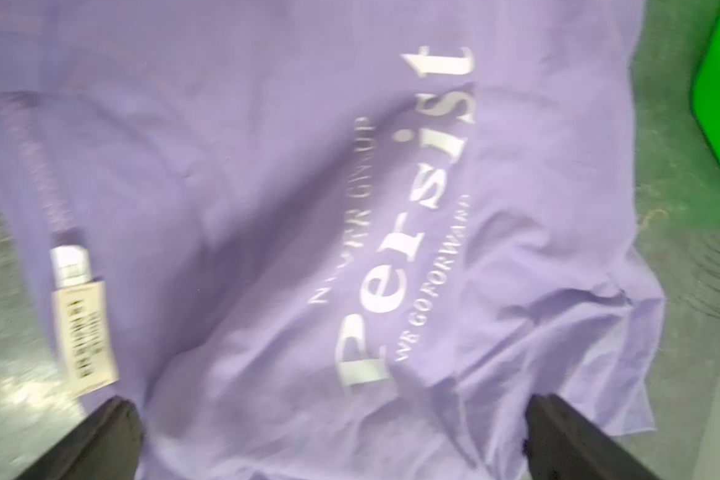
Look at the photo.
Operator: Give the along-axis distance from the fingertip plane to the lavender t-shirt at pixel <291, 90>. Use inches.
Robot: About 5.7in along the axis.
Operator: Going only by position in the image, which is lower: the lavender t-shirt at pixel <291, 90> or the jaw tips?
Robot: In the image, the jaw tips appear lower than the lavender t-shirt at pixel <291, 90>.
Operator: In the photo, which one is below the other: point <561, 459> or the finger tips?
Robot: In the photo, point <561, 459> is below the finger tips.
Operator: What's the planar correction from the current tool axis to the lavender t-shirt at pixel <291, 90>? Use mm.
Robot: Move 20mm to the left and 31mm up.
